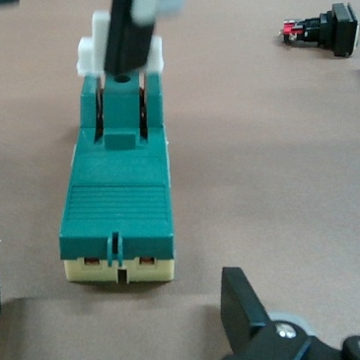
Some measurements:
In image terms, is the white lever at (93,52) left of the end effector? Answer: Yes.
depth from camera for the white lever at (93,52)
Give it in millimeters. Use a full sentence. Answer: The camera is separated from the white lever at (93,52) by 194 mm.
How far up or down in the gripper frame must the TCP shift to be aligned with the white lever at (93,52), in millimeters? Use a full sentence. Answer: The gripper's vertical error to the white lever at (93,52), expressed in its own frame, is 106 mm up.
